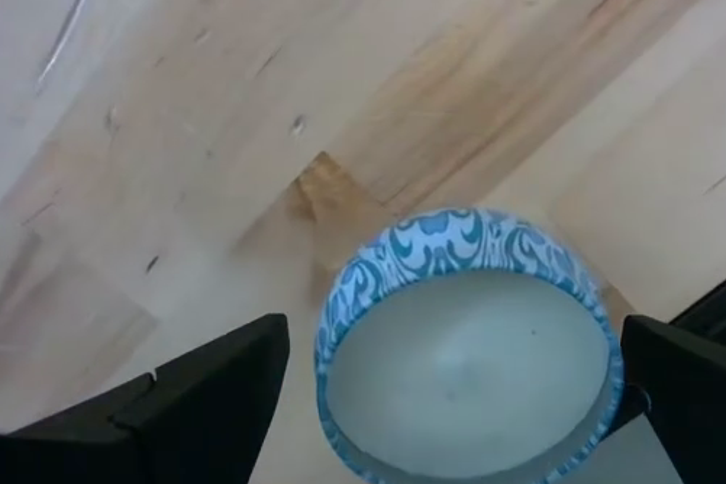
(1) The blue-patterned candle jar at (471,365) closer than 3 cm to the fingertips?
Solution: Yes.
